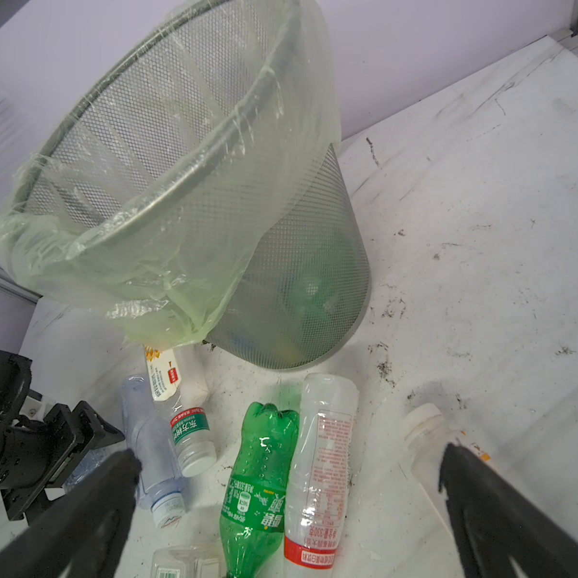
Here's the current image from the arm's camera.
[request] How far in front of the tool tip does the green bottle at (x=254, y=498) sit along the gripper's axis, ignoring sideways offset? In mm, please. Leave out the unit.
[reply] 117
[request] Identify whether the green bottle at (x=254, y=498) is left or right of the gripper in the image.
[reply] left
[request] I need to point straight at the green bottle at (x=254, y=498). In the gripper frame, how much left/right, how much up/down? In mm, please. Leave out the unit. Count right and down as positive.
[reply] (-30, 206)
